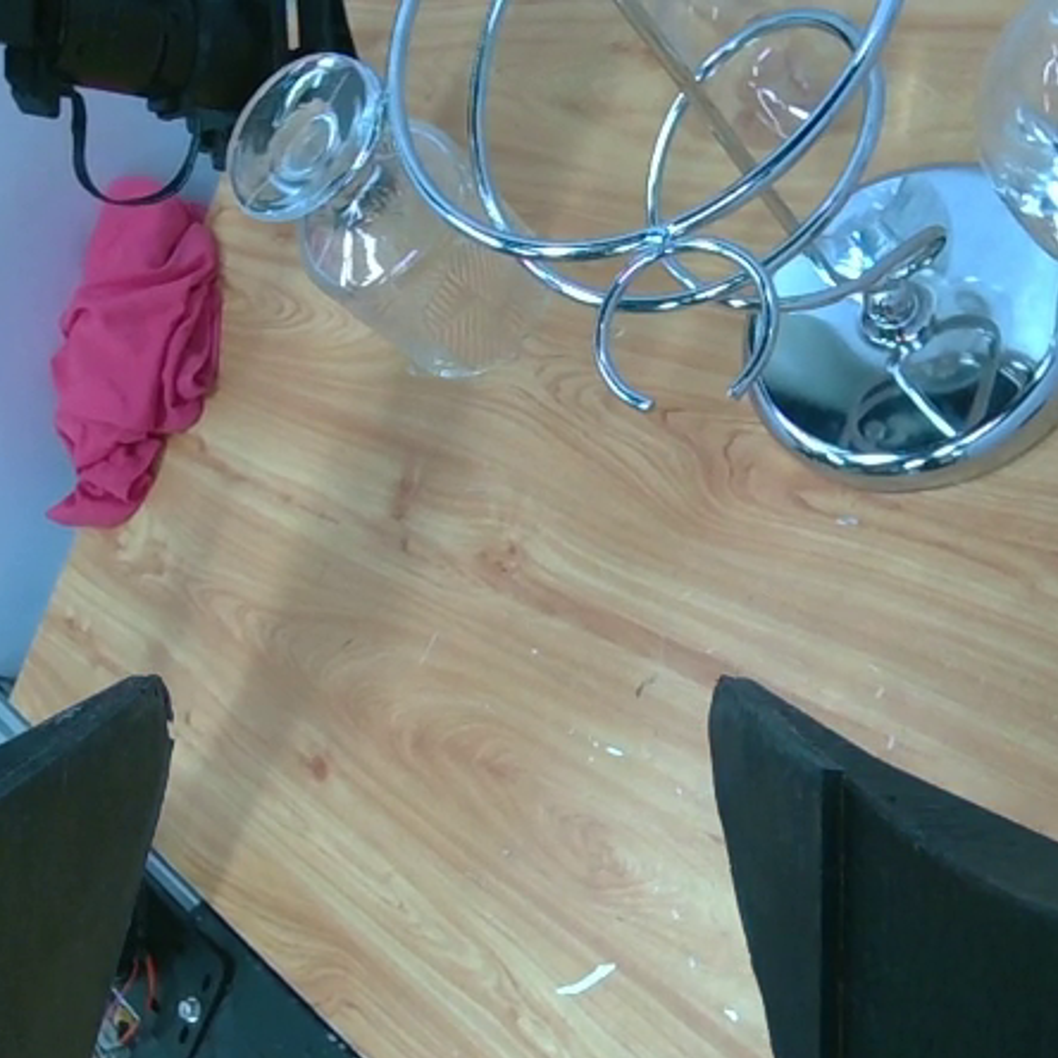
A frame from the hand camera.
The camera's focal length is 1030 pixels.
| the pink cloth major axis length | 23.7 centimetres |
| the pink cloth depth from viewpoint | 75.0 centimetres |
